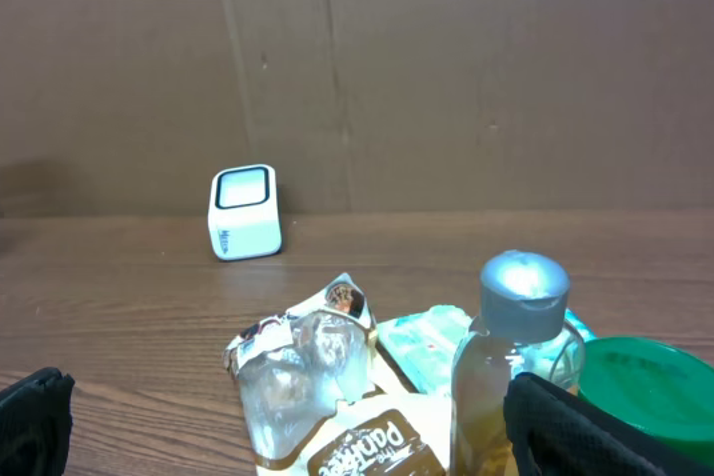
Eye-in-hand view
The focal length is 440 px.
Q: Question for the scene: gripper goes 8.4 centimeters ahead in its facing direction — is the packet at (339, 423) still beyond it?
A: Yes
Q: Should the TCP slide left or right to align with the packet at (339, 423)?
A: Confirmed: right.
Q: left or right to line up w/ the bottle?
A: Pretty sure it's right.
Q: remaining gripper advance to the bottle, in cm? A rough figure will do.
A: Estimated 7 centimeters.
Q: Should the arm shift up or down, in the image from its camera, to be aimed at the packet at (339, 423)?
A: Down, in its own frame.
